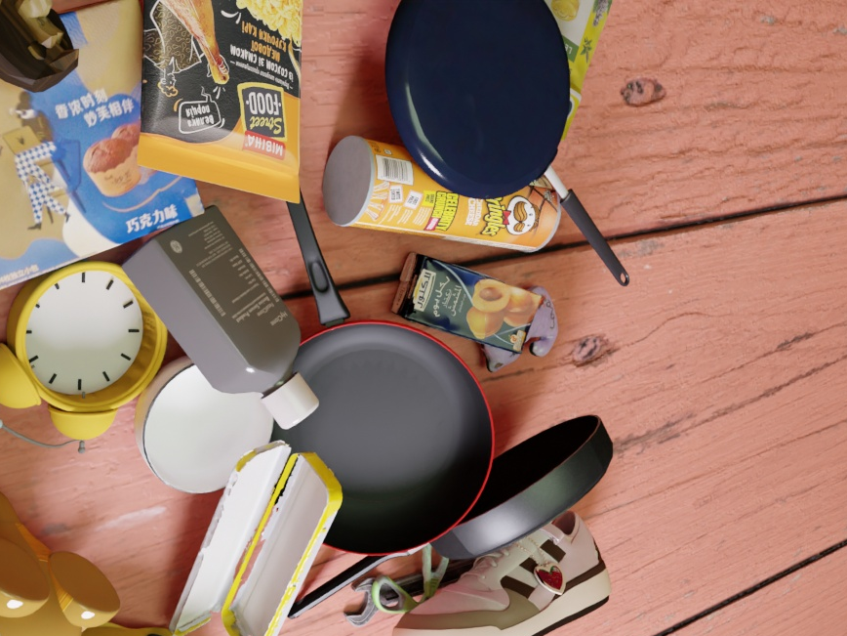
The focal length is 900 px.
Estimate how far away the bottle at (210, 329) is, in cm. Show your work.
Opposite edges: (164, 230), (304, 419)
True size across the line of sight ≈ 18.0 cm
Size in pixels = √((304 - 164)² + (419 - 230)²) = 235 px
Distance from the camera = focal length × true size / size in pixels = 900 × 18.0 / 235 = 68.9 cm
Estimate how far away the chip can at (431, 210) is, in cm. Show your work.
Opposite edges: (323, 175), (557, 228)
True size across the line of sight ≈ 21.5 cm
Size in pixels = √((557 - 323)² + (228 - 175)²) = 240 px
Distance from the camera = focal length × true size / size in pixels = 900 × 21.5 / 240 = 80.6 cm
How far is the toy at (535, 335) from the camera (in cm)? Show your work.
Opposite edges: (550, 296), (488, 370)
True size across the line of sight ≈ 9.9 cm
Size in pixels = √((550 - 488)² + (370 - 296)²) = 97 px
Distance from the camera = focal length × true size / size in pixels = 900 × 9.9 / 97 = 91.9 cm
